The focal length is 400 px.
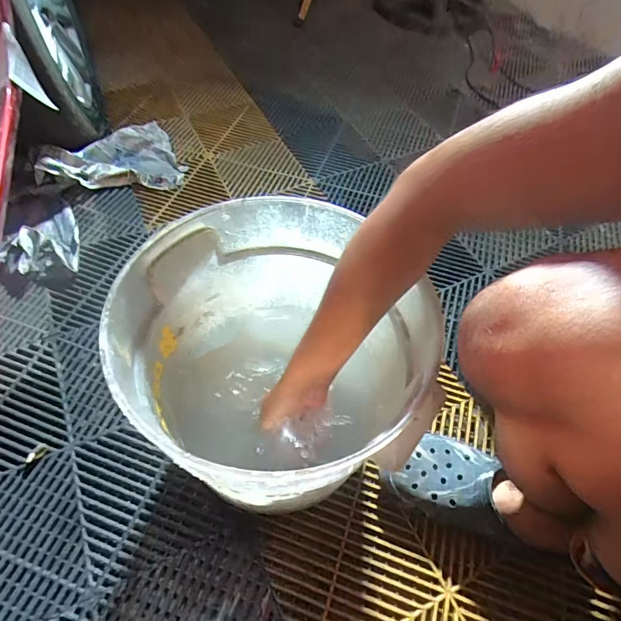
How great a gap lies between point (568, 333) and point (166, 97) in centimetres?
115.6

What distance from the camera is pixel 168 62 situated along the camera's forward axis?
123.4 centimetres

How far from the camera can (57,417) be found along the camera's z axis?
1.981ft

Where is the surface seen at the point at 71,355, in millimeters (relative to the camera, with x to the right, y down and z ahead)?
(-389, 74, 656)

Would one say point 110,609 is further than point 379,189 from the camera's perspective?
No

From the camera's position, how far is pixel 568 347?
0.650 feet

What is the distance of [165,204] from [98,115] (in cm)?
29.1

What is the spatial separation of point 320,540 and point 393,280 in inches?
14.47

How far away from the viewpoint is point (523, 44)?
3.011 feet

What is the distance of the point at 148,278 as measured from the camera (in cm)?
43.4

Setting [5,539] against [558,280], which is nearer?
[558,280]

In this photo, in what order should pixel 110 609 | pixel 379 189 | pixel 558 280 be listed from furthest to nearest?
pixel 379 189
pixel 110 609
pixel 558 280

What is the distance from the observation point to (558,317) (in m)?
0.205

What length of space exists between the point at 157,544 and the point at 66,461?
179 millimetres

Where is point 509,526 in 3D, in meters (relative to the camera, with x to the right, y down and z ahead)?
(0.244, 0.265, 0.493)

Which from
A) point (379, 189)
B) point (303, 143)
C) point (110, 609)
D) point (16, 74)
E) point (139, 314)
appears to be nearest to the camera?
point (139, 314)

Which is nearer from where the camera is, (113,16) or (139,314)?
(139,314)

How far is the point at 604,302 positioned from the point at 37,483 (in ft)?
2.218

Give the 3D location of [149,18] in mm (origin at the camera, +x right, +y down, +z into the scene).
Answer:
(-451, -821, 1132)

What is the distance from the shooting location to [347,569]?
51.7cm

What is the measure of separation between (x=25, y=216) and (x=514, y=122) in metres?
0.852

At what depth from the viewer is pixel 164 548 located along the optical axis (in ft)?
1.700

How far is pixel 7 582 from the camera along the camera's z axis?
1.610 ft
